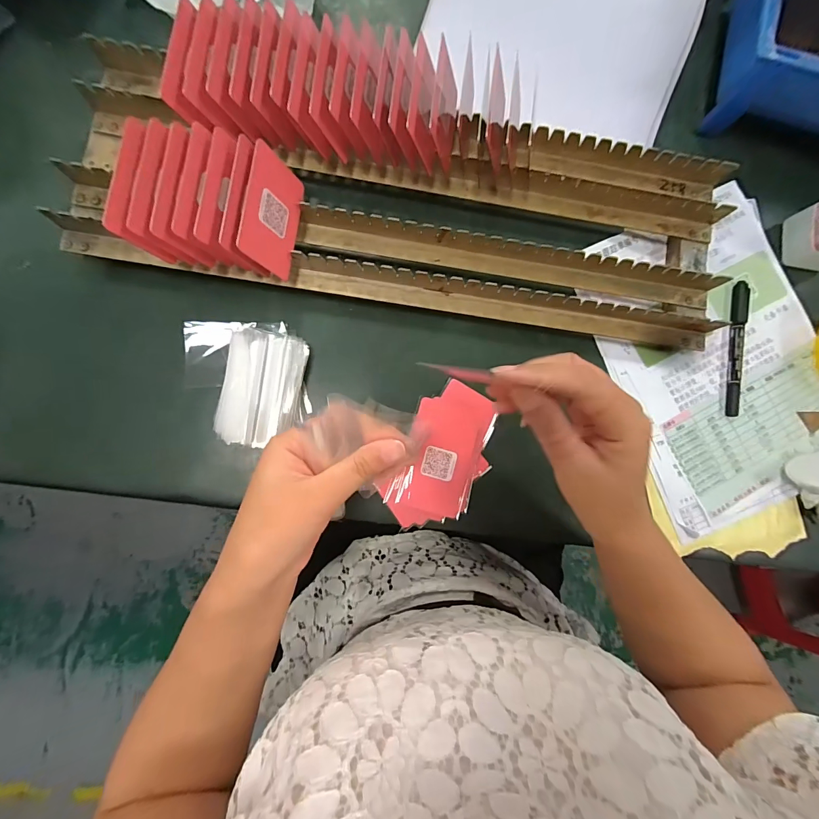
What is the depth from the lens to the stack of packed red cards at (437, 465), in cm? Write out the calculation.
Opposite edges: (473, 388), (403, 528)
Real size parallel to the image plane ~ 14.1 cm
Apparent size = sqrt((473 - 403)**2 + (528 - 388)**2) = 157 px
Focal length ~ 380 px
Depth = focal length * real size / apparent size = 380 * 14.1 / 157 = 34.1 cm
